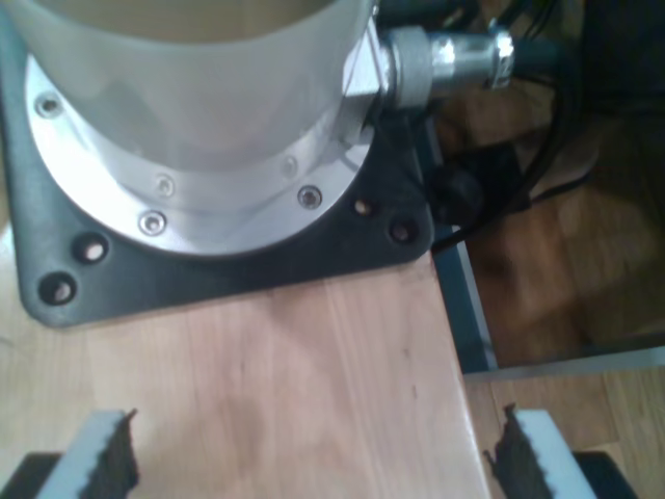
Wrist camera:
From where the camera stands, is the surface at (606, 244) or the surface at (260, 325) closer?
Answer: The surface at (260, 325)
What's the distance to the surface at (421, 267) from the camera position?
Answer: About 24.0 cm
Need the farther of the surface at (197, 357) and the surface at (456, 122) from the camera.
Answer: The surface at (456, 122)
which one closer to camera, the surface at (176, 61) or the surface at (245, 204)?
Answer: The surface at (176, 61)
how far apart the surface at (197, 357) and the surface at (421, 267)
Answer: About 8.8 cm
